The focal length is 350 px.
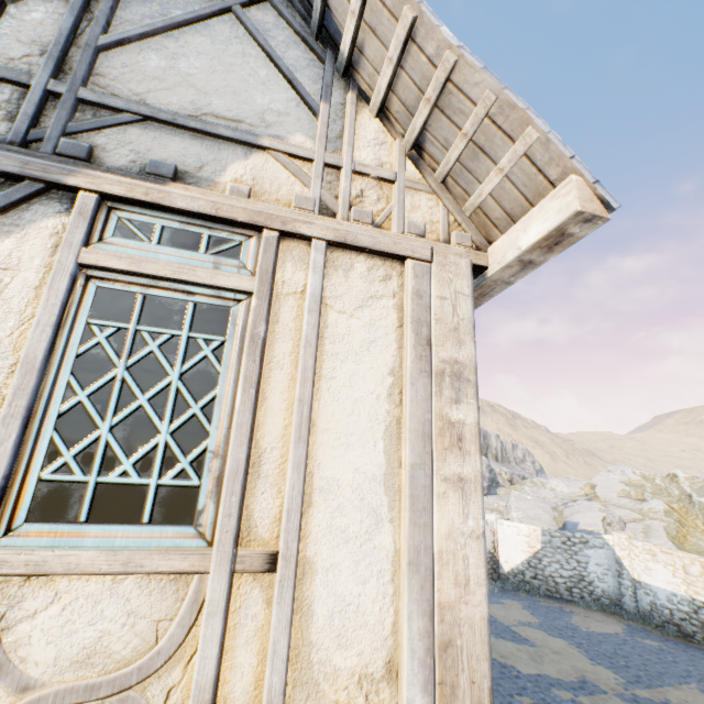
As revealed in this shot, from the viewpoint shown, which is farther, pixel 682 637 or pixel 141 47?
pixel 682 637

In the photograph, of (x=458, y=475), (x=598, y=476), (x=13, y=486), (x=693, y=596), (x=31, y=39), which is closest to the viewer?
(x=13, y=486)

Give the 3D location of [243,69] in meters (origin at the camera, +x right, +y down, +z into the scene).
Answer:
(-0.83, -2.16, 2.70)

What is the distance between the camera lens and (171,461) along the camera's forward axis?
175 cm

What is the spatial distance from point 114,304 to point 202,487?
1.08 meters

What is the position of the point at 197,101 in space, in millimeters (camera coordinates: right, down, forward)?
(-1100, -1782, 2506)

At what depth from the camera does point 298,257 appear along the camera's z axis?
225 centimetres

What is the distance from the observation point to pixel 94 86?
2326 millimetres

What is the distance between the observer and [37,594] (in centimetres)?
148

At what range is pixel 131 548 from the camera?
1.61 meters

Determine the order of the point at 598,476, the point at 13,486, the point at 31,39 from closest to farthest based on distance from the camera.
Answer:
the point at 13,486, the point at 31,39, the point at 598,476

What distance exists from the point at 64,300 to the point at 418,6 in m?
2.74

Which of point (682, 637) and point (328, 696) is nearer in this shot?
point (328, 696)

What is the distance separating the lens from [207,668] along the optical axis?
5.02ft

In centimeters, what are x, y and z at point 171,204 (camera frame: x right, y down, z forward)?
(-106, -87, 207)

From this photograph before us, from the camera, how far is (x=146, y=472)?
1.71 meters

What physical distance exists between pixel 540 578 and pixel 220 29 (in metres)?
22.7

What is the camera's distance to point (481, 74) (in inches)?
86.5

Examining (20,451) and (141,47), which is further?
(141,47)

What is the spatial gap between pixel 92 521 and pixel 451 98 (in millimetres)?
3229

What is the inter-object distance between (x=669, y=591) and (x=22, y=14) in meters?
22.2

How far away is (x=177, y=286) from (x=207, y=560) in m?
1.43

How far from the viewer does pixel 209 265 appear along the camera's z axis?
2076 millimetres
